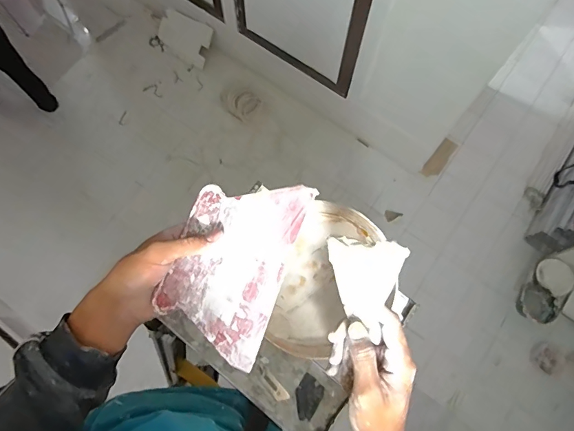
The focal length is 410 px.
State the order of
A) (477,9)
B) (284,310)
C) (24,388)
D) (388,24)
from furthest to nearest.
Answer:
1. (388,24)
2. (477,9)
3. (284,310)
4. (24,388)

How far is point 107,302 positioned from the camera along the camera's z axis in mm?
388

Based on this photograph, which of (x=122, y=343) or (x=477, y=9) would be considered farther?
(x=477, y=9)

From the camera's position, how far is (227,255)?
0.399 m

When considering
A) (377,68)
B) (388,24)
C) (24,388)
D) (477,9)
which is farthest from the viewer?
(377,68)

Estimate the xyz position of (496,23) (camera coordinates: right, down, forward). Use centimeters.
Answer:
(88.5, -81.3, 174.4)

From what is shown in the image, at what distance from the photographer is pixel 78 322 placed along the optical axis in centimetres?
38.8

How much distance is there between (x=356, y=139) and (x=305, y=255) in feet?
7.783

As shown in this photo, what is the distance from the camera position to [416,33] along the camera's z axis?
2015 mm

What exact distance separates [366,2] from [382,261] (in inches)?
80.79

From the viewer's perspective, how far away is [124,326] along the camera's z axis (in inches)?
15.93

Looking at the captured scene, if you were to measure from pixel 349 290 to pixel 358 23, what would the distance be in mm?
2150

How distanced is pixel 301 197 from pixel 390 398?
200 mm

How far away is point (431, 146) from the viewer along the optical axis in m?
2.491

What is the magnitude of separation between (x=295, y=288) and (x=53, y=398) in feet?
1.018

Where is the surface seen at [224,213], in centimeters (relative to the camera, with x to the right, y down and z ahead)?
(-6.4, -0.2, 41.9)

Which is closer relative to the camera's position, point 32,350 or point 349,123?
point 32,350

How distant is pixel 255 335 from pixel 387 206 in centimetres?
265.7

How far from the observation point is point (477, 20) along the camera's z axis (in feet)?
5.861

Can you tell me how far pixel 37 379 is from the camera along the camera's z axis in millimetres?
371

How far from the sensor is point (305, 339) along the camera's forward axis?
56.3 cm

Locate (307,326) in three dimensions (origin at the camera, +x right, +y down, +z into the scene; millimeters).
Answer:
(29, 153, 568)
